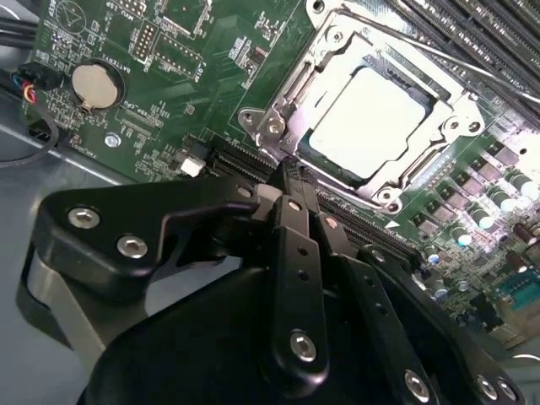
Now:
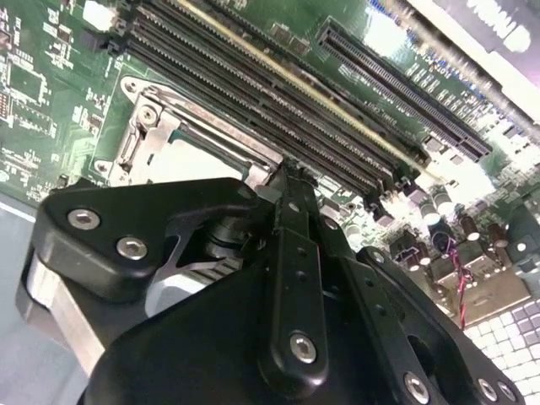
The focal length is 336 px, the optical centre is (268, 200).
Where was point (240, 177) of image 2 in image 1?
[423, 115]
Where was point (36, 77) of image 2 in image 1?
[201, 0]
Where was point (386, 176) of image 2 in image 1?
out of view
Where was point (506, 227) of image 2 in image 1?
out of view
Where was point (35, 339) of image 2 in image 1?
hidden
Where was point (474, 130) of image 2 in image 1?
out of view
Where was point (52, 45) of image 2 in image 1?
out of view
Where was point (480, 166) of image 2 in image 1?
out of view
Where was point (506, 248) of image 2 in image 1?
out of view
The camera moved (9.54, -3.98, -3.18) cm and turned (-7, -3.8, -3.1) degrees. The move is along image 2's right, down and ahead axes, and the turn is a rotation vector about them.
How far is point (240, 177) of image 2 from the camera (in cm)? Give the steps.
Match in image 1: (423, 115)
Lens distortion: small
Corrected for the turn = (423, 115) rotated by (7, 3.8, 3.1) degrees = (464, 76)
Disparity in x = 464 - 240 = 224 px
Pixels from centre = 464 - 268 = 196 px
Depth = (focal length * move right - pixels from centre * move ahead) / disparity = (336 * 9.54 - 196 * (-3.18)) / 224 = (3205.44 - (-623.28)) / 224 = 3828.72 / 224 = 17.1 cm
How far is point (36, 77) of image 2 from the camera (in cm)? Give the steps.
Match in image 1: (201, 0)
Lens distortion: small
Corrected for the turn = (201, 0) rotated by (7, 3.8, 3.1) degrees = (232, -61)
Disparity in x = 232 - 36 = 196 px
Pixels from centre = 232 - 268 = -36 px
Depth = (focal length * move right - pixels from centre * move ahead) / disparity = (336 * 9.54 - (-36) * (-3.18)) / 196 = (3205.44 - 114.48) / 196 = 3090.96 / 196 = 15.8 cm
